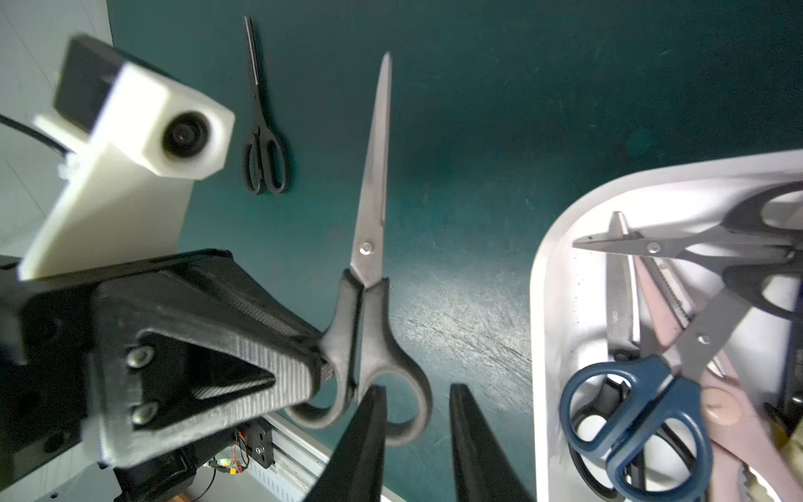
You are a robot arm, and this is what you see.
### What's the sideways correction so the jaws line up with the storage box at x=540, y=283 in m? Round it. Use a full sentence.
With respect to the gripper tips, the lateral displacement of the storage box at x=540, y=283 is 0.06 metres to the right.

### What is the depth value of the black-handled scissors at x=372, y=208 in m? Round it. Use a full sentence.
Looking through the camera, the black-handled scissors at x=372, y=208 are about 0.10 metres away.

### In the end effector frame, what up/down move lines me up with the black-handled scissors at x=372, y=208 in m? Round it. Use a full sentence.
For the arm to point straight at the black-handled scissors at x=372, y=208, its up/down shift in the gripper's own frame is 0.05 metres up.

